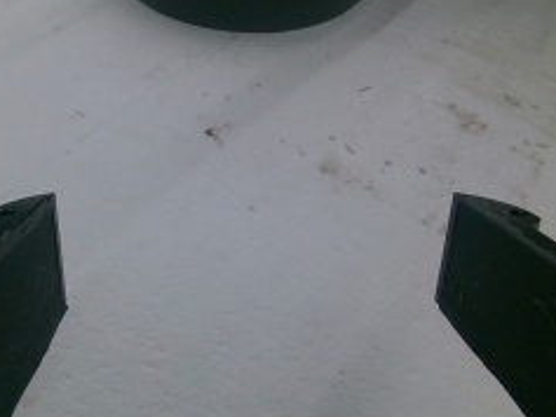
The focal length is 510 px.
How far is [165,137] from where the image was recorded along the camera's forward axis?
8.38 inches

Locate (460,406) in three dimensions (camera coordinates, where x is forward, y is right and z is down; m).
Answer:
(0.156, 0.053, 0.058)

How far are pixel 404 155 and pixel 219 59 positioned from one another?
102 mm

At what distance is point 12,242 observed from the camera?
0.08 m

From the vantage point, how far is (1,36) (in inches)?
9.64

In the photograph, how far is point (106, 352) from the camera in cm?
14.8

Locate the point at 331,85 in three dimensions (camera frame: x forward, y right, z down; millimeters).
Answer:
(251, 25, -59)

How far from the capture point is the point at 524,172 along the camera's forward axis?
0.23 metres

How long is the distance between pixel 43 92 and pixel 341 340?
168mm

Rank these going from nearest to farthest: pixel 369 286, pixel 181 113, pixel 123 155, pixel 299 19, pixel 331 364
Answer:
1. pixel 331 364
2. pixel 369 286
3. pixel 123 155
4. pixel 181 113
5. pixel 299 19

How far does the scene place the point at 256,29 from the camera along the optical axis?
0.888 ft

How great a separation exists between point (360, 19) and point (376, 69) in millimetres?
47

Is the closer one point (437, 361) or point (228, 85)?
point (437, 361)

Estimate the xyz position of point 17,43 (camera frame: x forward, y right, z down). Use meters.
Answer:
(0.243, -0.131, -0.084)

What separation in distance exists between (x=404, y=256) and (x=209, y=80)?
122 mm

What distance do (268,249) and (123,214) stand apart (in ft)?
0.18

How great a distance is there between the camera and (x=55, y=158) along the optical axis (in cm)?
19.6

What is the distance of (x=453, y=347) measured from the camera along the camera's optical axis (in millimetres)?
168

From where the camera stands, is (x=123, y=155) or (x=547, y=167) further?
(x=547, y=167)

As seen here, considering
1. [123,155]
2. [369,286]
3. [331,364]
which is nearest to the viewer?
[331,364]

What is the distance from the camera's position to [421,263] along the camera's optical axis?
18.8 cm

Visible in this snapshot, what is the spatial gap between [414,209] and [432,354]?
0.197 feet

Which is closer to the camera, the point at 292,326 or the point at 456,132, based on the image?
the point at 292,326
